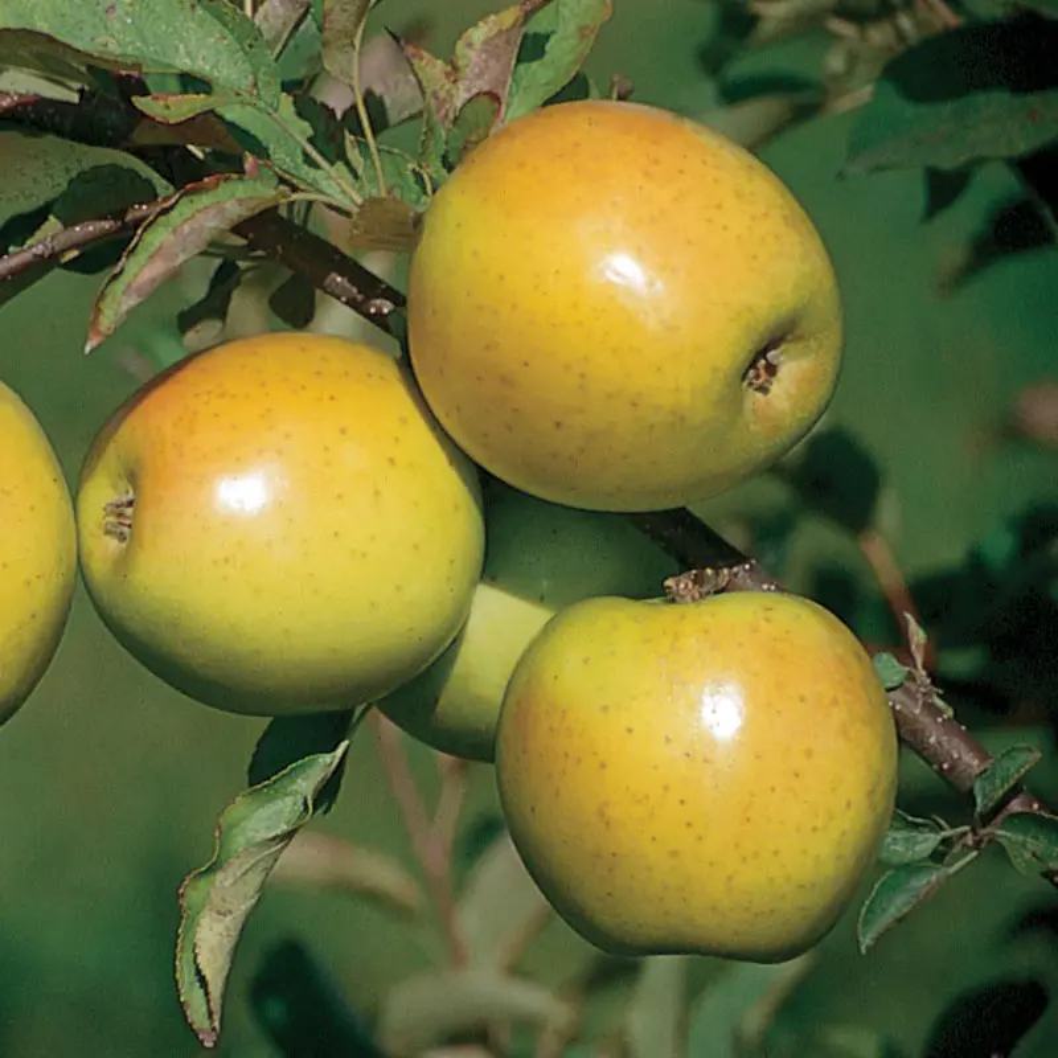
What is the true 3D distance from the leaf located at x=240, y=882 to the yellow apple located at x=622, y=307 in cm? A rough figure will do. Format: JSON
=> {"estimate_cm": 13}
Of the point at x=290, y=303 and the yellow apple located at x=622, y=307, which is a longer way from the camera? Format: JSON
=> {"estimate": "point at x=290, y=303"}
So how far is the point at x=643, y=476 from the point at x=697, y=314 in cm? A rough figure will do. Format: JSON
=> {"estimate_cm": 3}
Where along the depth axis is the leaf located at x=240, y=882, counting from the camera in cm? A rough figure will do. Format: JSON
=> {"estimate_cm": 46}
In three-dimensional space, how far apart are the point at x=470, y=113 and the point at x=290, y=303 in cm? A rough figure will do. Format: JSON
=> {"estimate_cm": 10}
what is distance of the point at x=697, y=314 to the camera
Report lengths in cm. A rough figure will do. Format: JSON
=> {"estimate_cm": 45}
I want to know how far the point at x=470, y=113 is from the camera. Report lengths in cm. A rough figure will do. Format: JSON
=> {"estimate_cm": 47}
